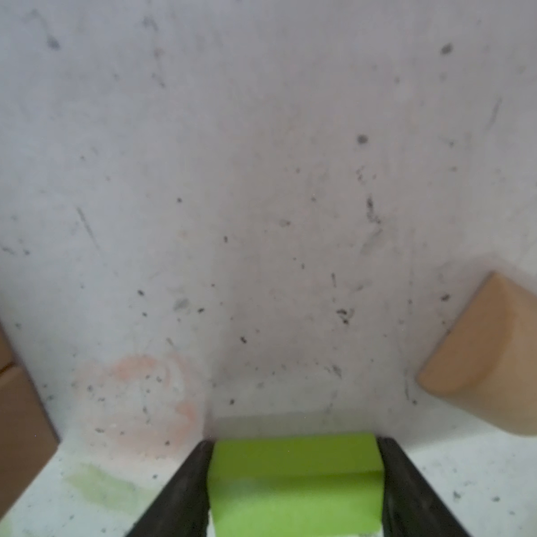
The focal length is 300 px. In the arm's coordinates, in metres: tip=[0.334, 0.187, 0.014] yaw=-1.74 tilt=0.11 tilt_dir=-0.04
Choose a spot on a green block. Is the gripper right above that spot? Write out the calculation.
Green block: pixel (300, 485)
Spot straight below the gripper: (292, 457)
Gap right in the image: about 0.002 m
Gap up in the image: about 0.003 m
Image right, in the arm's axes = (cos(yaw), sin(yaw)) = (cos(-1.74), sin(-1.74)) = (-0.168, -0.986)
Image up, in the arm's axes = (-sin(yaw), cos(yaw)) = (0.986, -0.168)
Move = gap right * image right + gap up * image up = 0.002 * (-0.168, -0.986) + 0.003 * (0.986, -0.168) = (0.003, -0.002) m
New position = tip + move = (0.334, 0.187) + (0.003, -0.002) = (0.337, 0.185) m
Distance to move = sqrt(0.003^2 + (-0.002)^2) = 0.004 m
Lined up (within 0.02 m)? 0.004 < 0.02, so yes
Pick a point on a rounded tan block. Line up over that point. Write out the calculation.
Rounded tan block: pixel (512, 366)
Spot straight below the gripper: (292, 457)
Gap right in the image: about 0.050 m
Gap up in the image: about 0.041 m
Image right, in the arm's axes = (cos(yaw), sin(yaw)) = (cos(-1.74), sin(-1.74)) = (-0.168, -0.986)
Image up, in the arm's axes = (-sin(yaw), cos(yaw)) = (0.986, -0.168)
Move = gap right * image right + gap up * image up = 0.050 * (-0.168, -0.986) + 0.041 * (0.986, -0.168) = (0.032, -0.056) m
New position = tip + move = (0.334, 0.187) + (0.032, -0.056) = (0.366, 0.131) m
Distance to move = sqrt(0.032^2 + (-0.056)^2) = 0.064 m
Lined up already (within 0.02 m)? 0.064 >= 0.02, so no
